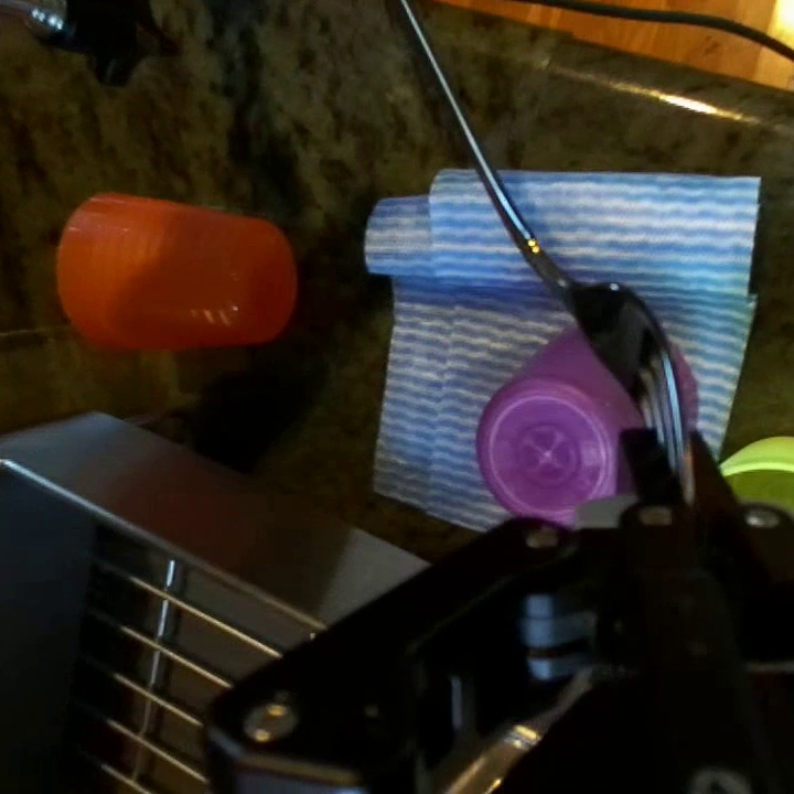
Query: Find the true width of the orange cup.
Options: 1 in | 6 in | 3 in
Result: 3 in
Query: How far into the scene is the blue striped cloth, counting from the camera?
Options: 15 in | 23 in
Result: 15 in
